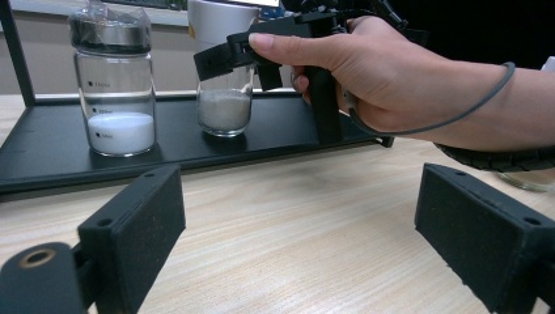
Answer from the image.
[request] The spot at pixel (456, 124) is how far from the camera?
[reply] Roughly 17.9 cm
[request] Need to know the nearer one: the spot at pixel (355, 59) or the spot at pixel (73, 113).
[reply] The spot at pixel (355, 59)
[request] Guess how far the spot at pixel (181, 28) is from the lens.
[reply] Roughly 146.3 cm
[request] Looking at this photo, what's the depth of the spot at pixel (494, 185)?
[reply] Roughly 30.5 cm
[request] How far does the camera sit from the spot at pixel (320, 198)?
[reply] Roughly 24.2 cm
